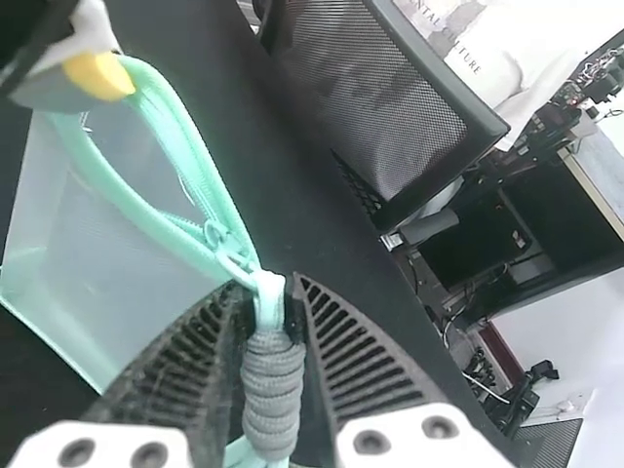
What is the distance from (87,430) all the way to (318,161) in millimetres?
495

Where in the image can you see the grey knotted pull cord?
(274, 374)

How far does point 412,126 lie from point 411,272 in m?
0.978

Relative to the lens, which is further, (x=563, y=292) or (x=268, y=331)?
(x=563, y=292)

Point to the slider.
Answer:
(229,255)

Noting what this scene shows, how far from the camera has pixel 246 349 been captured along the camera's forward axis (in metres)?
0.123

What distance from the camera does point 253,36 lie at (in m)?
0.612

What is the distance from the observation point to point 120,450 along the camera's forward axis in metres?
0.071

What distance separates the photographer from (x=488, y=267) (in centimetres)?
148.7

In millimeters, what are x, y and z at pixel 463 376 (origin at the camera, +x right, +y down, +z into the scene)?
(175, 166, 498)

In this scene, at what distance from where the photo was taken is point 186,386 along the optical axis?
89 millimetres

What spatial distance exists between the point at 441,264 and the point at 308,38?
3.520 ft

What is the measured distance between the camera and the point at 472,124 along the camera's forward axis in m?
0.515

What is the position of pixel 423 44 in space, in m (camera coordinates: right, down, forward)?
(0.130, -0.204, 0.494)

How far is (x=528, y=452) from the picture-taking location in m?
1.115

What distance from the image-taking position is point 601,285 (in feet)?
4.388

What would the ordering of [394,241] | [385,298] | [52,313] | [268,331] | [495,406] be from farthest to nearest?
[495,406] → [394,241] → [385,298] → [52,313] → [268,331]

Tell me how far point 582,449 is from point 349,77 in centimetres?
101.3

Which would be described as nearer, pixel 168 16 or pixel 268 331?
pixel 268 331
